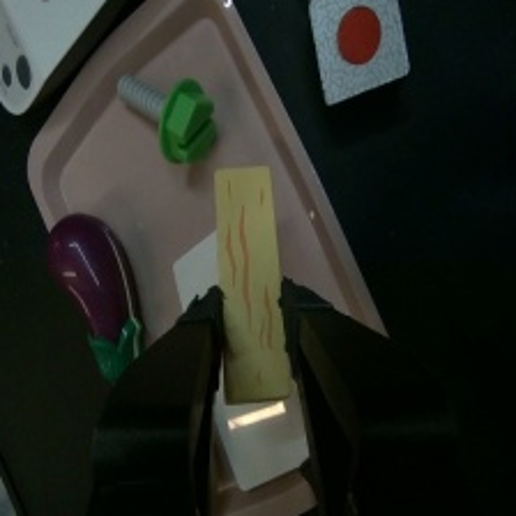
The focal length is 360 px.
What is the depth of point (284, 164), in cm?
19.3
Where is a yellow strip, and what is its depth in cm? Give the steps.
Pixel: (256, 362)
Edge pixels: (222, 286), (279, 283)
Apparent size = √((279 - 222)² + (286 - 283)²) = 57 px
Real size ≈ 2.1 cm
Depth = focal length · real size / apparent size = 360 · 2.1 / 57 = 13.3 cm
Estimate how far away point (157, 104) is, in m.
0.197
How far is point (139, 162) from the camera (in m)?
0.219
